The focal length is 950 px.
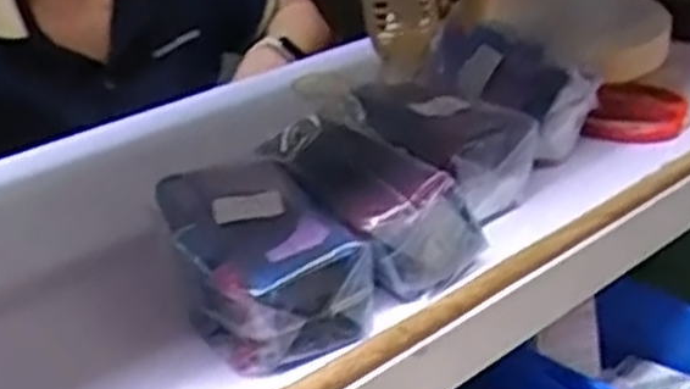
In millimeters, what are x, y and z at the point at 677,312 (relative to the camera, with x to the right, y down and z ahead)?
(251, 90, 709)

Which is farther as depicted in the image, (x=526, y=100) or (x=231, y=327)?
(x=526, y=100)

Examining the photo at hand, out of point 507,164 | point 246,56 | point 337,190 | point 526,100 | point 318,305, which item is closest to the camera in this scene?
point 318,305

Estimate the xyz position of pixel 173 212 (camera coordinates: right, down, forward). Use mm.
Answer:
(-76, 8, 425)

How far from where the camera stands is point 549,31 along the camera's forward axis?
2.787 feet

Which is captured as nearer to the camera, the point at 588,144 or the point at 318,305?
the point at 318,305

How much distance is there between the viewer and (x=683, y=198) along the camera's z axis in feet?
2.114

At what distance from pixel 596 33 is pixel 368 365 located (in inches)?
19.80

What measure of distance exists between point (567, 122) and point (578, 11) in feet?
1.102

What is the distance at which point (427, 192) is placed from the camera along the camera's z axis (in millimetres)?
417

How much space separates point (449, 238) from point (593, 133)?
0.190 meters

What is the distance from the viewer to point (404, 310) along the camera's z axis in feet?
1.440

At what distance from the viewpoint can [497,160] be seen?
1.585ft

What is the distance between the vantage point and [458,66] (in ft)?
1.899

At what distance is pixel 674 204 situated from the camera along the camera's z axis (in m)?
0.648

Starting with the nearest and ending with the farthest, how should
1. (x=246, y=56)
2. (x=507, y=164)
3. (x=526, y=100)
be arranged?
(x=507, y=164)
(x=526, y=100)
(x=246, y=56)

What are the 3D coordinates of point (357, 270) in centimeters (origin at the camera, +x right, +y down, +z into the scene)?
(0.5, 3.2, 40.0)

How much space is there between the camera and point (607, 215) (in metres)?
0.515

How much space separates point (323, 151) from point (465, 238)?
0.258 feet

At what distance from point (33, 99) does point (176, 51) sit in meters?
0.170

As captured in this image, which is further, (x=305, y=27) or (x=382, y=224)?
(x=305, y=27)

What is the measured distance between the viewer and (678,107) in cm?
60.4

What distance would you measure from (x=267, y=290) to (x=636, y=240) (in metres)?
0.376
